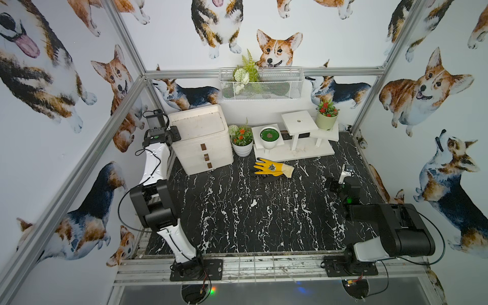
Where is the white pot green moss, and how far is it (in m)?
(270, 135), 0.911 m
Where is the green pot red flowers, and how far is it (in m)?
(326, 114), 0.973 m
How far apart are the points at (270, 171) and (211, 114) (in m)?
0.436
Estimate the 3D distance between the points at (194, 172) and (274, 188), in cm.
44.6
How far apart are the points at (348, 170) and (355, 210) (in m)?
0.207
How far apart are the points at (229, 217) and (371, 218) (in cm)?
57.8
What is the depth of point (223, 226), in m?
0.871
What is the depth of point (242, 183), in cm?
101.0
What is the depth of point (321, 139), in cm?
109.9
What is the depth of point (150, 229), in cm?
51.2
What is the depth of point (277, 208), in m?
0.920
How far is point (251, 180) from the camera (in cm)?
102.0
